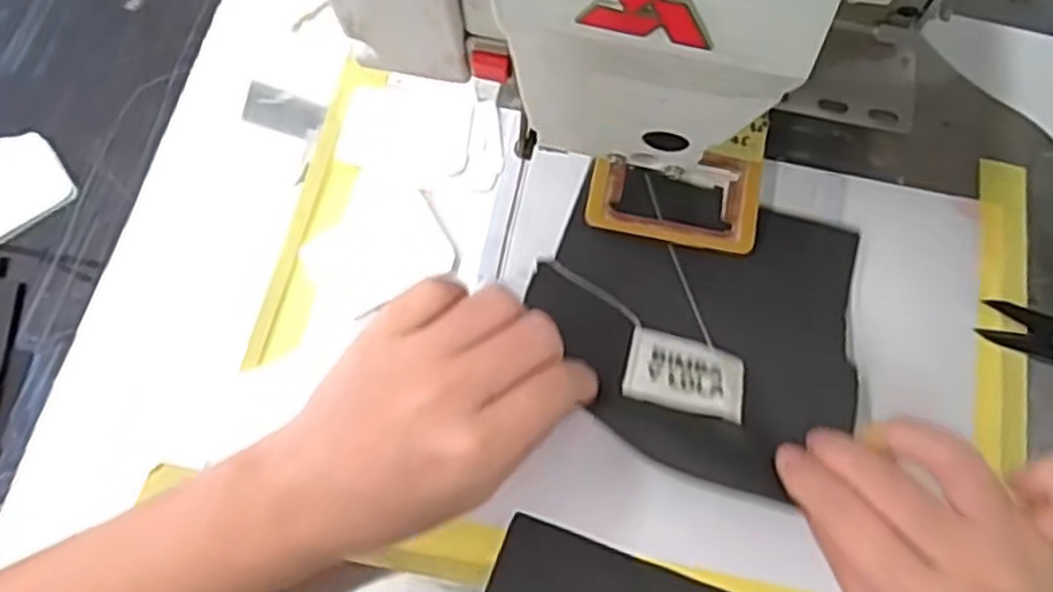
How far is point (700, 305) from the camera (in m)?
0.367
